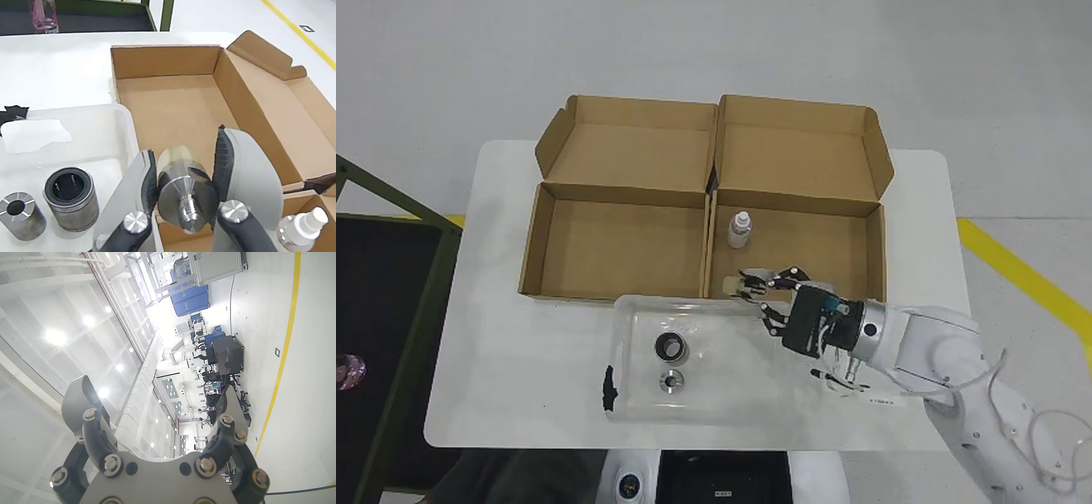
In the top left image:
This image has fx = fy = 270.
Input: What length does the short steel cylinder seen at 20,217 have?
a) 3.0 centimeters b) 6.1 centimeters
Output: b
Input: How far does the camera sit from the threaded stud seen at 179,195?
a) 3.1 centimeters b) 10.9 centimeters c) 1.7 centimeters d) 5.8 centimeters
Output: b
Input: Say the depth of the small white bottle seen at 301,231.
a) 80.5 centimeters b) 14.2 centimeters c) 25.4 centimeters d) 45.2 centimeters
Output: c
